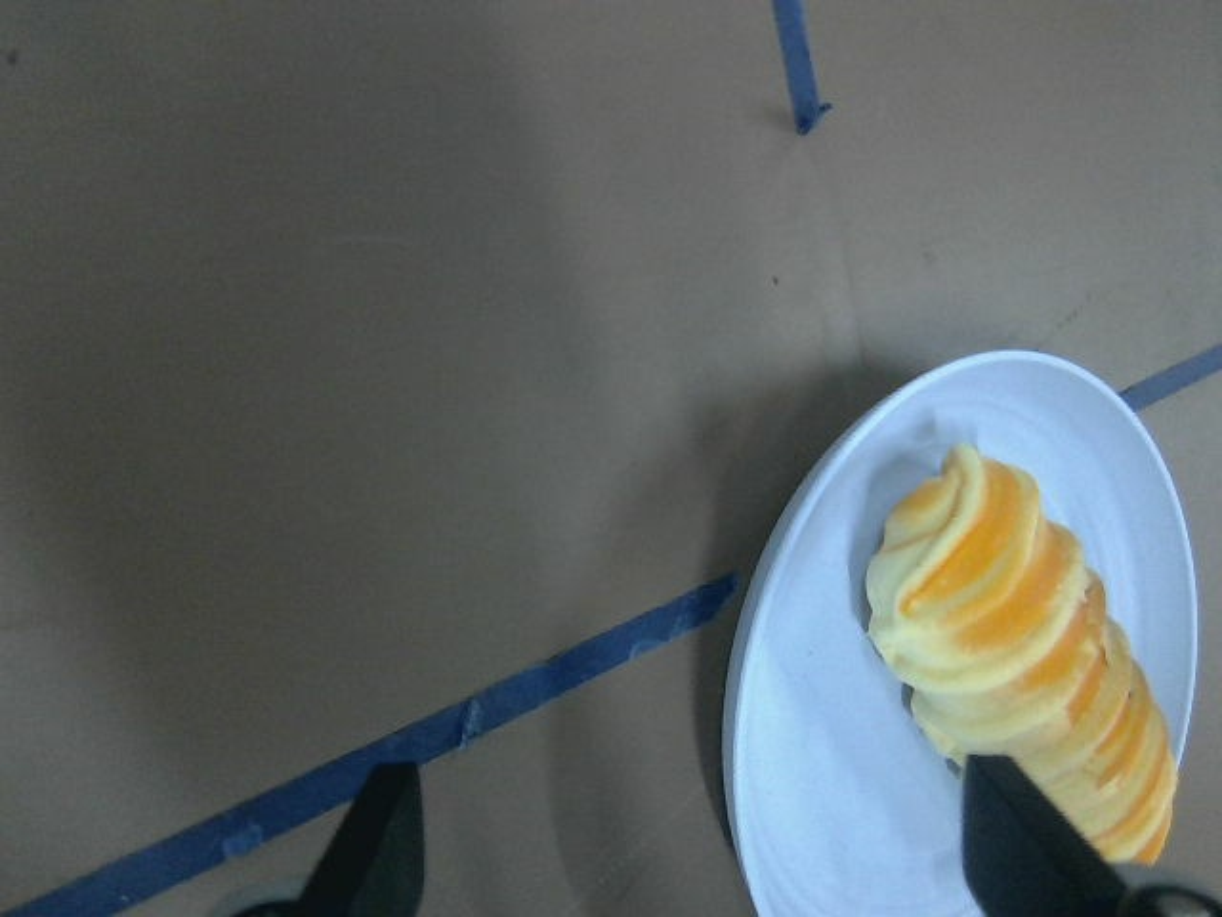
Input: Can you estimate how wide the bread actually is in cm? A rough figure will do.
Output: around 6 cm
